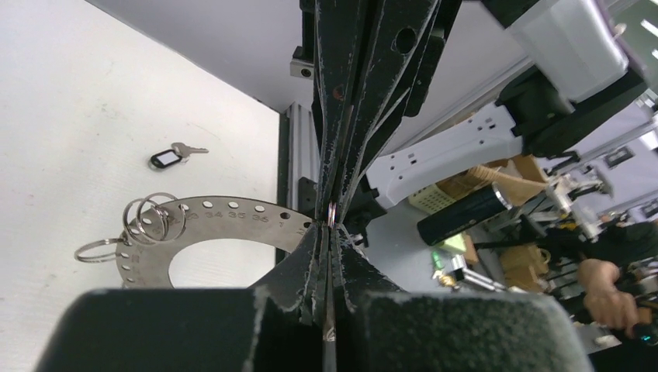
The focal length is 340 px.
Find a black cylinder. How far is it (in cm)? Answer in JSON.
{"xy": [485, 203], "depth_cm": 73.8}
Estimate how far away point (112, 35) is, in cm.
48.6
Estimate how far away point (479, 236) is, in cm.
364.7
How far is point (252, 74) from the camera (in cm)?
64.8
